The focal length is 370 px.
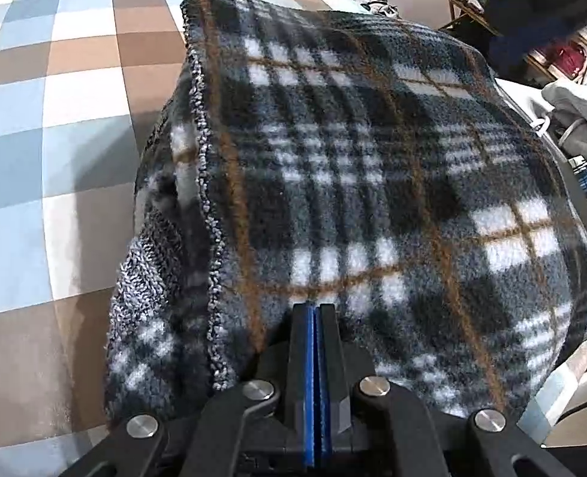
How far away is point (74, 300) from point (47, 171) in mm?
97

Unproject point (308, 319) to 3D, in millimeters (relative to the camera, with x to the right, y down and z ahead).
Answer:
(4, 23, 104)

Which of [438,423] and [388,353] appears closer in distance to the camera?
[438,423]

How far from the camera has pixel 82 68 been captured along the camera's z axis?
0.267m

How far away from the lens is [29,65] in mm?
248

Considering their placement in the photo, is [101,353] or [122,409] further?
[101,353]

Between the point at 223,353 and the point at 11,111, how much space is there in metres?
0.272

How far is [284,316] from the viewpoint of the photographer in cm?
10.9

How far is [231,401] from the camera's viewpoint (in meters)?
0.074

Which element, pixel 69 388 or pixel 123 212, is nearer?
pixel 69 388

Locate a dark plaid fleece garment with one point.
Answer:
[367,176]

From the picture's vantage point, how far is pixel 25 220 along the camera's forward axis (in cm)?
18.4

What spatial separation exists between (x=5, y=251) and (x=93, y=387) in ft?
0.316

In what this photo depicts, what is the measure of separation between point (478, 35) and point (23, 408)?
1652 mm

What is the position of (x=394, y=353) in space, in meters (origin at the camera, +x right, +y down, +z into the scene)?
(0.033, 0.039, 0.116)

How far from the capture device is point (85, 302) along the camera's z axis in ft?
0.572

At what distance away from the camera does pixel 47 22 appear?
288mm

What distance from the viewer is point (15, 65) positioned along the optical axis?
243 mm
